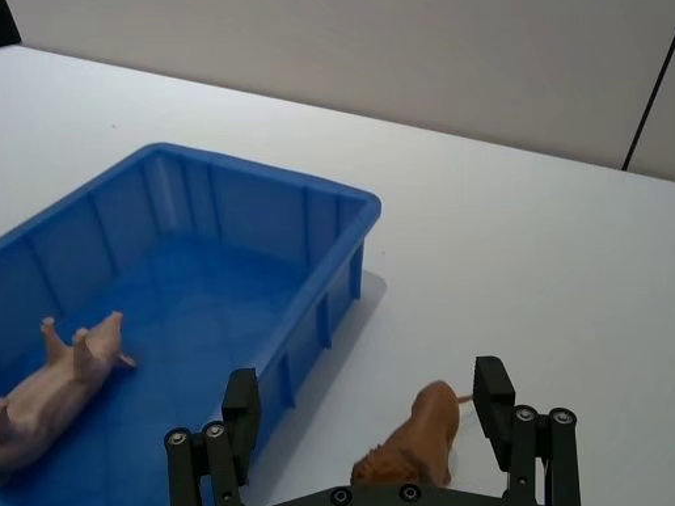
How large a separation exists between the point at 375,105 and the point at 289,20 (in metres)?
0.128

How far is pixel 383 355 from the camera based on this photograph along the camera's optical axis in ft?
1.035

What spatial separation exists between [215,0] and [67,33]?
24.5 centimetres

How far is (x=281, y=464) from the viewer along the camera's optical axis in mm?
261

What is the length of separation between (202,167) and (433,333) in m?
0.191

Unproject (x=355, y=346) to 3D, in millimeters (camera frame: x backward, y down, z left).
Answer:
(-321, 58, -12)

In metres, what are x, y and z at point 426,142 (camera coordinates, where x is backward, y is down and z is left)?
(-0.523, -0.113, -0.091)

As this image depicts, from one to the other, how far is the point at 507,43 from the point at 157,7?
15.73 inches

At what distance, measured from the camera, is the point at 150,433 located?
0.272 meters

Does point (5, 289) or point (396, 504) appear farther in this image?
point (5, 289)

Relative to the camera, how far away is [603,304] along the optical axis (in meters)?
0.349

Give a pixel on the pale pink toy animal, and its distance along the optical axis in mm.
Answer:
(45, 391), 250 mm

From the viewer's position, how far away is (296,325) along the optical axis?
241 mm

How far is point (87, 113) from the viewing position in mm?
564

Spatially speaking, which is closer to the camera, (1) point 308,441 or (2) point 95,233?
(1) point 308,441

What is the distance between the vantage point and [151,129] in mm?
540

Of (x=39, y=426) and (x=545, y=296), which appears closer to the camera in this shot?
(x=39, y=426)

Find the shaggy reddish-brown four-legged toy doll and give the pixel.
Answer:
(417, 435)

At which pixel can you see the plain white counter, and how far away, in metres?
[564, 270], 0.376 metres

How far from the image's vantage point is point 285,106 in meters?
0.582
